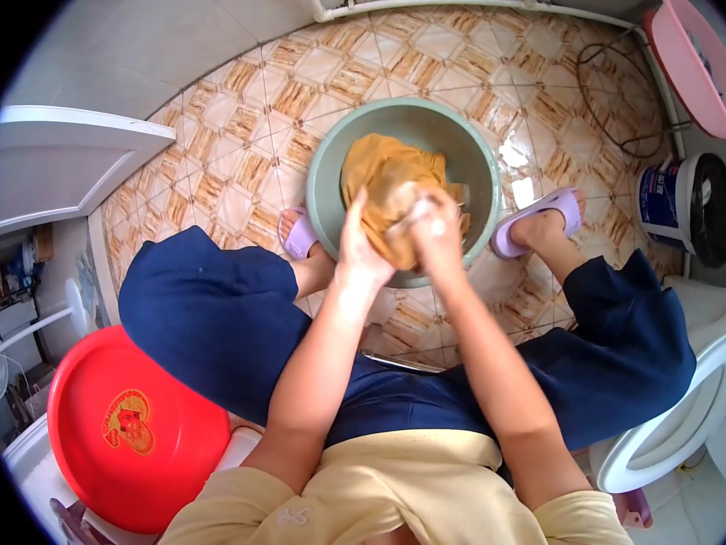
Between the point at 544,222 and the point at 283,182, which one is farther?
the point at 283,182

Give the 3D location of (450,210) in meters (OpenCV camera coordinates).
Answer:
(0.117, -0.084, 0.357)

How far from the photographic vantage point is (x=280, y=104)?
0.583m

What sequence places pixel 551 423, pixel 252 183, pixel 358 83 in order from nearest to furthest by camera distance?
pixel 551 423
pixel 358 83
pixel 252 183

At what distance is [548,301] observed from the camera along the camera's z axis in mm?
570

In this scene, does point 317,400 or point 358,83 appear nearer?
point 317,400

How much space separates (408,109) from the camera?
0.445 m

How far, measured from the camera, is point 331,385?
316mm

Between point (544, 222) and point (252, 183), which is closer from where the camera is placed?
point (544, 222)

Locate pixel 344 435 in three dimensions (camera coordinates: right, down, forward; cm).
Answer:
(-2.7, 19.8, 30.0)

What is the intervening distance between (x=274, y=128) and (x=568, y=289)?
0.721m

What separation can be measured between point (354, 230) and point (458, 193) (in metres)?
0.294

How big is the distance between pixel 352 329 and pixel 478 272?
0.382 metres

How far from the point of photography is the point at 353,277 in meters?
0.352

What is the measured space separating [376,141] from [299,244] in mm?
268

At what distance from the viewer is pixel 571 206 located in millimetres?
468

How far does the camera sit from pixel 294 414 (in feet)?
0.924

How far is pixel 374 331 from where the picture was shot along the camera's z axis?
65.1cm

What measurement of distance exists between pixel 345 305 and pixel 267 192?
0.439 meters

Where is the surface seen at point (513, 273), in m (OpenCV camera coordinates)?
(0.350, 0.000, 0.585)

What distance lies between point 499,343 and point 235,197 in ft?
2.224

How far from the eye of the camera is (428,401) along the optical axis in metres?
0.331

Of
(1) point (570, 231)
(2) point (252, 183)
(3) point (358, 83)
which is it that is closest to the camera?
(1) point (570, 231)
